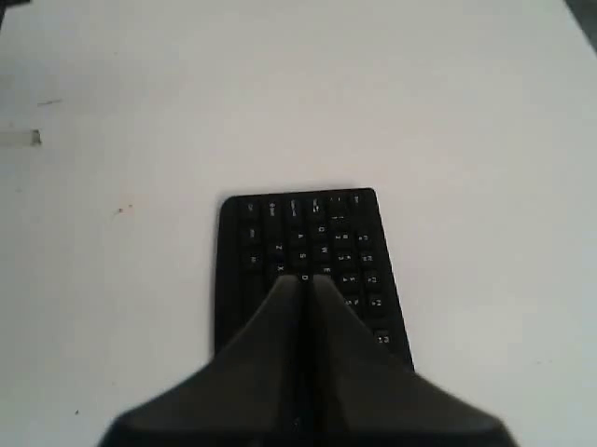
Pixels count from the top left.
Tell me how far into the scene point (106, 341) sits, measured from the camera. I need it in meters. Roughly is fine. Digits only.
0.35
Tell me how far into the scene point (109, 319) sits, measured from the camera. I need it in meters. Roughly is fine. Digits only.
0.36
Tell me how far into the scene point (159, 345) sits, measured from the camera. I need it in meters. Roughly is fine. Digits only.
0.35
